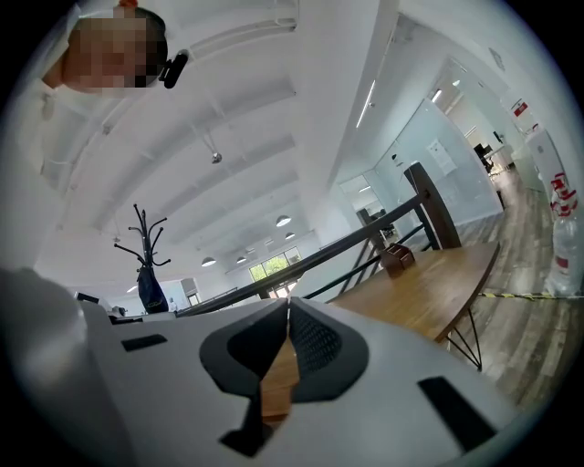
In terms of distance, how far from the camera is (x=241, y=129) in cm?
232.7

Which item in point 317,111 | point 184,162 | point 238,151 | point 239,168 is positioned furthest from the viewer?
point 239,168

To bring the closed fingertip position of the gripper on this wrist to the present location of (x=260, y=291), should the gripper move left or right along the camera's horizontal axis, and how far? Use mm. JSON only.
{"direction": "left", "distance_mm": 215}

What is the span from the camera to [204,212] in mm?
4141

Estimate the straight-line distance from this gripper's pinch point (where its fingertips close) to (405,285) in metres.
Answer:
0.639

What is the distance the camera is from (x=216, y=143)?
2.337 m

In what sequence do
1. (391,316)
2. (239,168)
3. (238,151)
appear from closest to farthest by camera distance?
(391,316) < (238,151) < (239,168)

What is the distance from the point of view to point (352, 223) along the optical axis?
3.374m

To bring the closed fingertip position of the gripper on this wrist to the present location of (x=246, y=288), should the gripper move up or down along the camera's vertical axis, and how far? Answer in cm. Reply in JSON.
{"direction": "down", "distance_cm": 34.3}

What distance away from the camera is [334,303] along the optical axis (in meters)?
0.716

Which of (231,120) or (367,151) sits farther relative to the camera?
(367,151)

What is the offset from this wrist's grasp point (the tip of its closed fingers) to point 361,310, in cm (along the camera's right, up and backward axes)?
(30.1, -28.9, -40.0)

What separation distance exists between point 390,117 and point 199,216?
605.6 centimetres

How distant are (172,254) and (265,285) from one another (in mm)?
5962

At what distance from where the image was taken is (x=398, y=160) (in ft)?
3.454

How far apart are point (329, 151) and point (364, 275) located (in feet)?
7.455

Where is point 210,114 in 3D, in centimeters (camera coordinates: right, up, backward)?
(-141.5, 199.2, -171.0)

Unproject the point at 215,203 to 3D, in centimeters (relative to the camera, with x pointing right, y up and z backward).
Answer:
(-250.2, 87.7, -406.3)

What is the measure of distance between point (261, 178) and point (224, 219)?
2164 millimetres

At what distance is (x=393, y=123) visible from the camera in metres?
2.158

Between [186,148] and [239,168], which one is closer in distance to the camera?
[186,148]

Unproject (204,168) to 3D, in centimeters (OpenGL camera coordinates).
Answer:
(-207.1, 147.1, -273.7)

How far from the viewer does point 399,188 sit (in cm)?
310.6

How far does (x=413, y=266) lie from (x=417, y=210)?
738mm

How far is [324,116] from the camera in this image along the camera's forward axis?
1667mm

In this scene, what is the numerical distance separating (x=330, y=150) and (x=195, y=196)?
357.7cm

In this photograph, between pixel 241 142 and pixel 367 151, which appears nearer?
pixel 241 142
